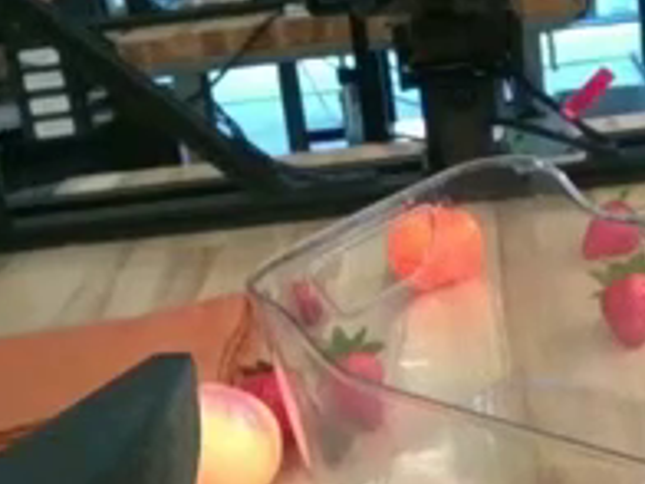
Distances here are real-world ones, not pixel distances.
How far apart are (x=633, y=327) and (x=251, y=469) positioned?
0.581 ft

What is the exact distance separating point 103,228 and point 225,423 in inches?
15.86

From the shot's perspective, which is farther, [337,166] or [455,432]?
[337,166]

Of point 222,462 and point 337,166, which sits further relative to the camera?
point 337,166

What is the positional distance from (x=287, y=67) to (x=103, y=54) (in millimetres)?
937

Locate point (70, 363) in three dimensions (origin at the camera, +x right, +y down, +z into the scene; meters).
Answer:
(-0.132, 0.064, 0.582)

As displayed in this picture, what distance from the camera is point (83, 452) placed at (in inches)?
3.27

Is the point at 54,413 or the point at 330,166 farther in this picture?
the point at 330,166

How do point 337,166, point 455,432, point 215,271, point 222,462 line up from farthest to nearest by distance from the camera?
point 337,166 → point 215,271 → point 222,462 → point 455,432

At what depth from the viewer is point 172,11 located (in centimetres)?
175.8

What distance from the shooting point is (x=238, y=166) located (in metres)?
0.794

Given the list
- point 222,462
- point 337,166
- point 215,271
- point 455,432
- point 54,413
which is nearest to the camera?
point 455,432

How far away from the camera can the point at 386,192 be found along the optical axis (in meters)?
0.772

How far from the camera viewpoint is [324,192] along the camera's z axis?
0.778 meters

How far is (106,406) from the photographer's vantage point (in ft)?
0.306

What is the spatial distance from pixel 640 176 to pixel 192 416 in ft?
2.262

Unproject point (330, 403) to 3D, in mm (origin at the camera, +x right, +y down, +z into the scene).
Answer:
(3, 53, 356)

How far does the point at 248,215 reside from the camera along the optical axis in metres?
0.789

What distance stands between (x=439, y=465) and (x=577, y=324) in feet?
0.612

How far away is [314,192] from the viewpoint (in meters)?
0.780

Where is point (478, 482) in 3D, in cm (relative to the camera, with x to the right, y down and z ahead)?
(4.7, 7.2, 32.1)

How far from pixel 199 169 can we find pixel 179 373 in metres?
0.786

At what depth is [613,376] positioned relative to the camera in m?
0.486
